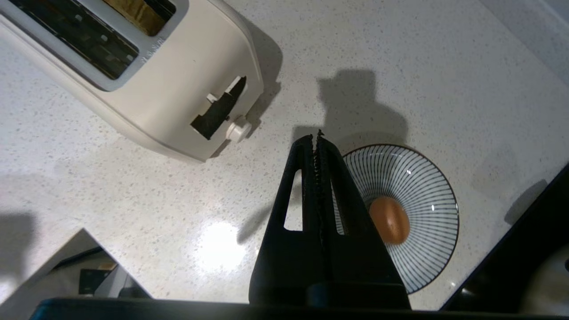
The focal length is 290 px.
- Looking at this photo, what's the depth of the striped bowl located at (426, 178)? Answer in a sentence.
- Relative to the camera, the striped bowl located at (426, 178) sits at a depth of 13.0 inches.
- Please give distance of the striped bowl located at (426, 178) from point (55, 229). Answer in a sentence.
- Point (55, 229) lies at a distance from the striped bowl located at (426, 178) of about 17.4 inches.
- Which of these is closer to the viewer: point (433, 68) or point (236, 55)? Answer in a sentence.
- Between point (433, 68) and point (236, 55), the one more in the foreground is point (236, 55).
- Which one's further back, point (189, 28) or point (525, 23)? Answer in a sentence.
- Checking point (189, 28) against point (525, 23), the farther from the camera turns out to be point (525, 23).
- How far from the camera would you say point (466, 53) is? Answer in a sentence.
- From the viewpoint of this photo, point (466, 53) is 15.3 inches away.
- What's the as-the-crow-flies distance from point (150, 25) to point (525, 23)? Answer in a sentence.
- The distance of point (150, 25) from point (525, 23) is about 17.6 inches.
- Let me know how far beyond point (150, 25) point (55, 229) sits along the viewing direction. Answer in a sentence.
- The front-to-back separation from point (150, 25) back to point (55, 229) is 5.7 inches.
